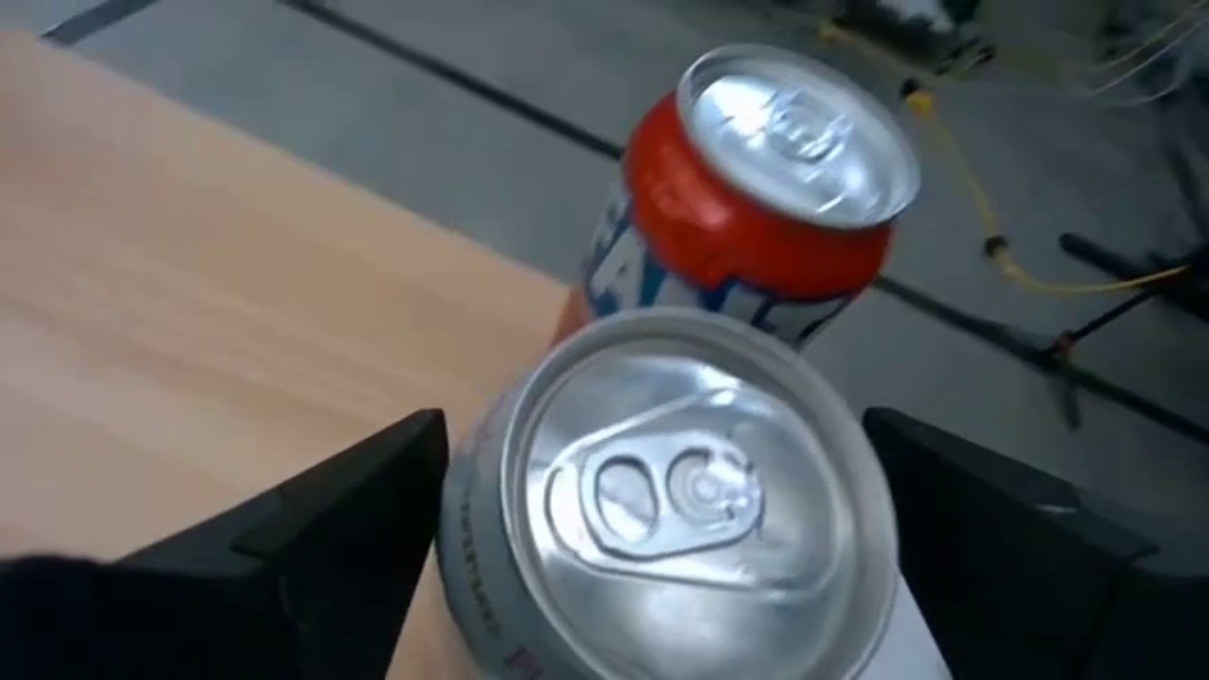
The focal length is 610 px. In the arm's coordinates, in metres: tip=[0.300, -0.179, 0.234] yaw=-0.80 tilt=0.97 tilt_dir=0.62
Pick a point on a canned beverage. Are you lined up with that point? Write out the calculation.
Canned beverage: pixel (673, 501)
Going straight down, the gripper lands at: (661, 443)
Error right in the picture ≈ -0.006 m
Error up in the picture ≈ -0.019 m
Picture right, in the arm's axes = (cos(yaw), sin(yaw)) = (cos(-0.80), sin(-0.80)) = (0.697, -0.717)
Picture up, in the arm's axes = (-sin(yaw), cos(yaw)) = (0.717, 0.697)
Move = error right * picture right + error up * picture up = -0.006 * (0.697, -0.717) + (-0.019) * (0.717, 0.697) = (-0.018, -0.009) m
New position = tip + move = (0.300, -0.179) + (-0.018, -0.009) = (0.282, -0.188) m
Length of the move = sqrt((-0.018)^2 + (-0.009)^2) = 0.02012 m
Lined up (within 0.02 m)? 0.02012 >= 0.02, so no
